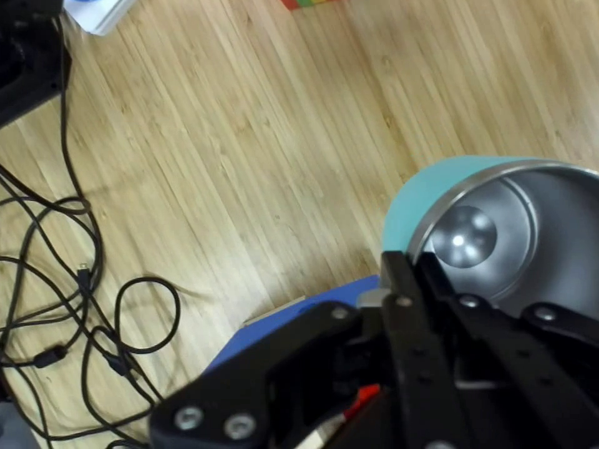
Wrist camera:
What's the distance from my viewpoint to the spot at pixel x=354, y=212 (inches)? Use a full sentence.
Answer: The distance between the lens and the spot at pixel x=354, y=212 is 15.4 inches.
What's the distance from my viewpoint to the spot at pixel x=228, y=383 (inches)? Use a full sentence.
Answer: The distance between the lens and the spot at pixel x=228, y=383 is 3.7 inches.
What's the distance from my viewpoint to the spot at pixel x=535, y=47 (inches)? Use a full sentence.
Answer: The distance between the lens and the spot at pixel x=535, y=47 is 13.4 inches.
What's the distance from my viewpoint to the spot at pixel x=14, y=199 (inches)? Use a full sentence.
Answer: The distance between the lens and the spot at pixel x=14, y=199 is 17.9 inches.
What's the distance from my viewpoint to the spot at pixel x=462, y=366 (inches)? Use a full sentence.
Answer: The distance between the lens and the spot at pixel x=462, y=366 is 4.5 inches.
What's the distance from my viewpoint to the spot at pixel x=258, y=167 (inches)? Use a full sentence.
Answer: The distance between the lens and the spot at pixel x=258, y=167 is 15.8 inches.
